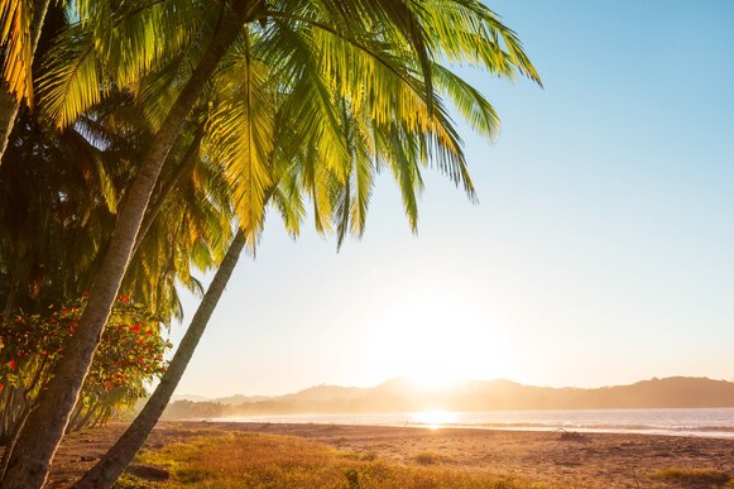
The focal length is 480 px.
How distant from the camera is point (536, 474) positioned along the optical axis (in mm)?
16320

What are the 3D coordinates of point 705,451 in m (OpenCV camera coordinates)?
(15.06, 9.21, 21.51)

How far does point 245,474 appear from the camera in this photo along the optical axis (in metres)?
12.7

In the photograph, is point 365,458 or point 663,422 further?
point 663,422

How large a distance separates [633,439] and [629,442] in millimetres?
2802

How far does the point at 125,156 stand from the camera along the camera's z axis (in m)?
11.2

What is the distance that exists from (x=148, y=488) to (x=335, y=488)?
4028 millimetres

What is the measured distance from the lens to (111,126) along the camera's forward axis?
33.8 ft

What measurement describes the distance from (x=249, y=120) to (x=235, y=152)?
0.44 metres

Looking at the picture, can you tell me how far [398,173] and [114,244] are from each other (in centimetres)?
471

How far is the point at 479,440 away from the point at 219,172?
29.0m

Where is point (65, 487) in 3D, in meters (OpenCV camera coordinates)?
(-5.31, 4.26, 8.30)

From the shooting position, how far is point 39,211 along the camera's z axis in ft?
31.6

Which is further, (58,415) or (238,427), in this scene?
(238,427)

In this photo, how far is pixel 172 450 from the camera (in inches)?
759

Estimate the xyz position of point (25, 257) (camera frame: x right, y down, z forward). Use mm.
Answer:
(-7632, 278, 10518)

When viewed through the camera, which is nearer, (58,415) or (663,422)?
(58,415)

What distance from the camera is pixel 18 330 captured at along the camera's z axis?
7826 millimetres

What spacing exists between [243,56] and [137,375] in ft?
19.5

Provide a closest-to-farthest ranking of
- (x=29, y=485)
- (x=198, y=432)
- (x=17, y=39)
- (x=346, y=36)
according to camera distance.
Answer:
(x=17, y=39), (x=29, y=485), (x=346, y=36), (x=198, y=432)

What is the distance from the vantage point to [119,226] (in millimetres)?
4548

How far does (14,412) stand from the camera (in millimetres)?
26400

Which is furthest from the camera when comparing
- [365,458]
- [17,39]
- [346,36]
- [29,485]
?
[365,458]
